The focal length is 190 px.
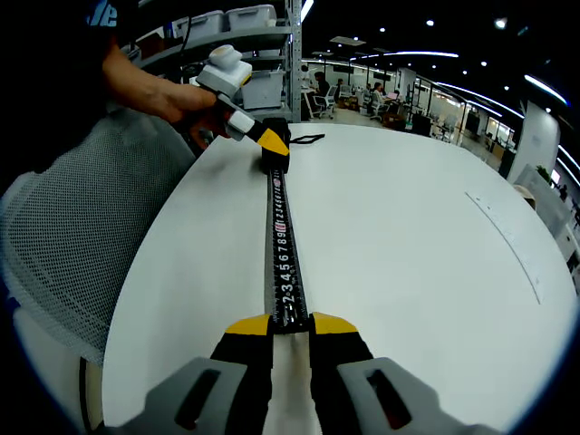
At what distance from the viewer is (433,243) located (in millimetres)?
189

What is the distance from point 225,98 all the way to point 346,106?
6.074m

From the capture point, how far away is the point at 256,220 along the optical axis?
22.0 cm

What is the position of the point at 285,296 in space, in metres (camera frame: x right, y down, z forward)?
(-0.006, 0.050, 0.126)

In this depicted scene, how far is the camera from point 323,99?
11.397 ft

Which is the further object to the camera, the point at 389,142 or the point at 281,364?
the point at 389,142

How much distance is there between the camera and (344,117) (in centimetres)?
412.4

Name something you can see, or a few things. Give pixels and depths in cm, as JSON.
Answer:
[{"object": "blade", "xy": [279, 246], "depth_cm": 17.0}]

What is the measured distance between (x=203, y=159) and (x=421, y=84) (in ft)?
21.887

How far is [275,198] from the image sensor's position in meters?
0.227

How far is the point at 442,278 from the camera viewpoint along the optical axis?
152mm

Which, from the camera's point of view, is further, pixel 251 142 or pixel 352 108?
pixel 352 108

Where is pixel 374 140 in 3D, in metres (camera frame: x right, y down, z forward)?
(0.230, -0.236, 0.472)

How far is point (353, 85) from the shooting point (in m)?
4.757

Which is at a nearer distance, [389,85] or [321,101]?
[321,101]

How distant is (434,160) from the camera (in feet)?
1.342

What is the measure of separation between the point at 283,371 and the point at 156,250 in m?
0.186

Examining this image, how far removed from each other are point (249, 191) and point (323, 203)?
0.349ft
